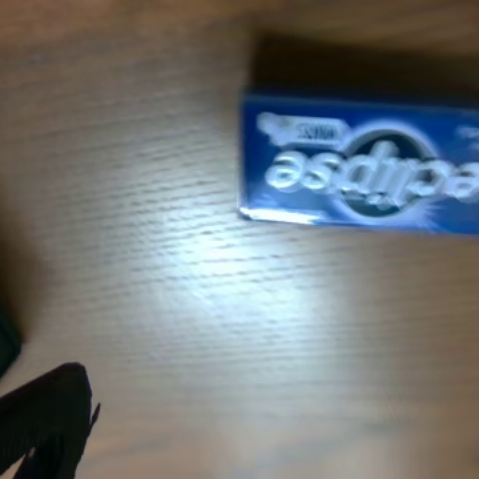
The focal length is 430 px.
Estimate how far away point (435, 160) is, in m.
0.120
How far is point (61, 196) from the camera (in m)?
0.155
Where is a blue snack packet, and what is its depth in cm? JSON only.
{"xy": [355, 161], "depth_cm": 12.1}
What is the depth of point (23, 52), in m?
0.132
